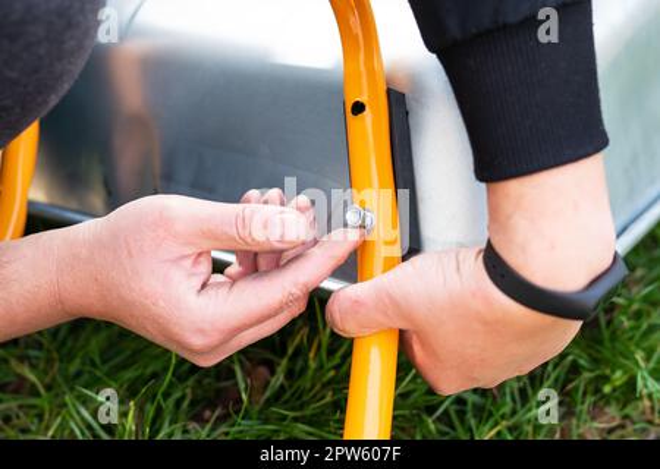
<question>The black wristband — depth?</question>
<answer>Approx. 75 cm</answer>
